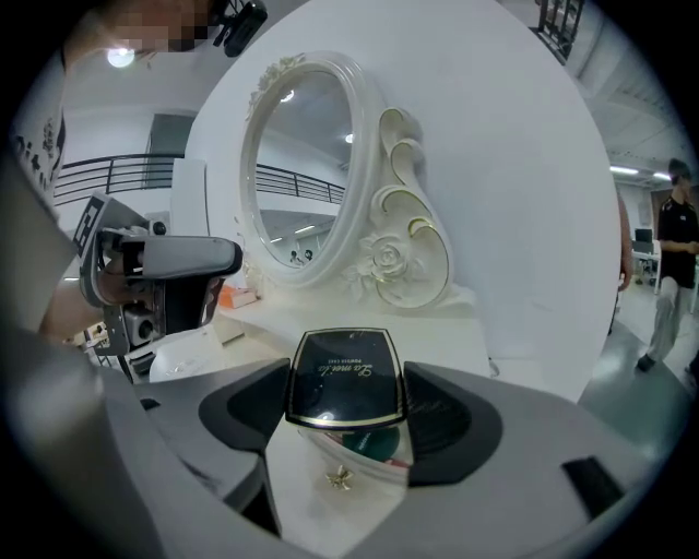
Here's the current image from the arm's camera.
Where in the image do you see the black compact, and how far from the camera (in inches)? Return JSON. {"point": [344, 377], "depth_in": 3.7}
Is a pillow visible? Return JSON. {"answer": false}
